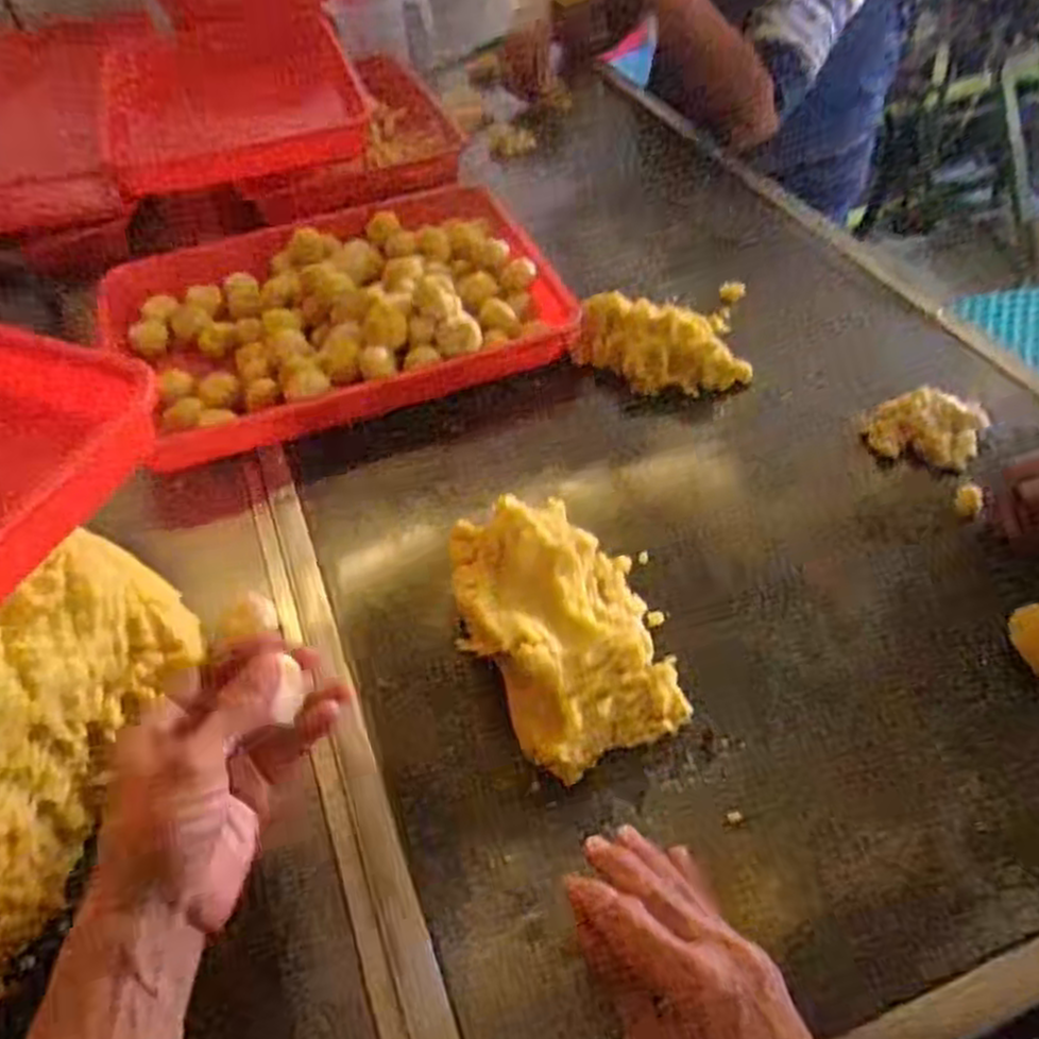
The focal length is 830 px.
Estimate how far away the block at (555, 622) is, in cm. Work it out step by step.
Opposite edges: (498, 498), (639, 746)
True size ≈ 17.7 cm
Size in the image = √((639 - 498)² + (746 - 498)²) = 285 px
Depth = focal length × true size / size in the image = 830 × 17.7 / 285 = 51.5 cm
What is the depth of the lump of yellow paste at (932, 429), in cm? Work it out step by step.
Opposite edges: (865, 416), (980, 438)
True size ≈ 9.0 cm
Size in the image = √((980 - 865)² + (438 - 416)²) = 117 px
Depth = focal length × true size / size in the image = 830 × 9.0 / 117 = 63.8 cm
